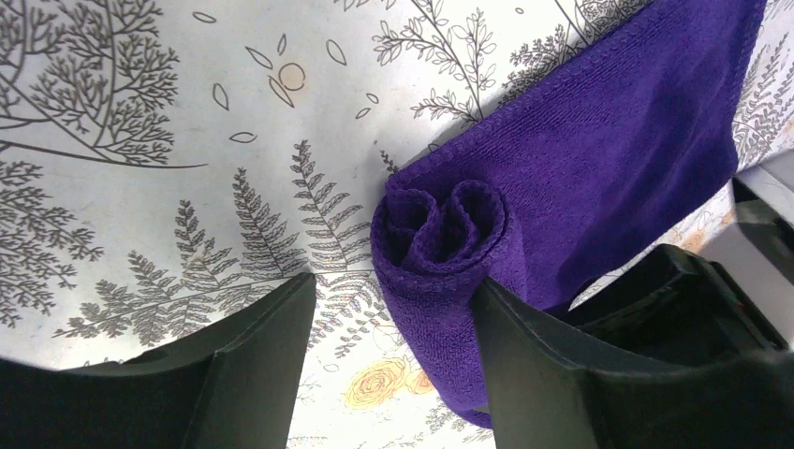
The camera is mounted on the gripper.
The Euclidean distance from the gripper fingertips to the purple towel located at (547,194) is 81 mm.
